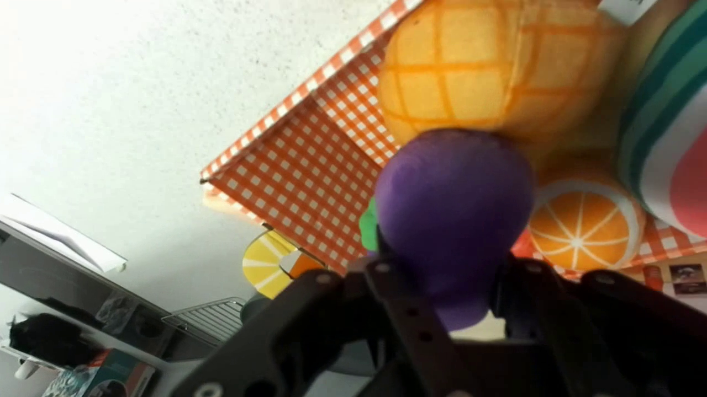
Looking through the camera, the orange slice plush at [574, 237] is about 0.18 m away.
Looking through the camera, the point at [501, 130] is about 0.14 m away.
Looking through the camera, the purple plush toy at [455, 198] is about 0.14 m away.
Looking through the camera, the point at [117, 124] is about 0.37 m away.
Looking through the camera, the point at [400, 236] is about 0.14 m away.
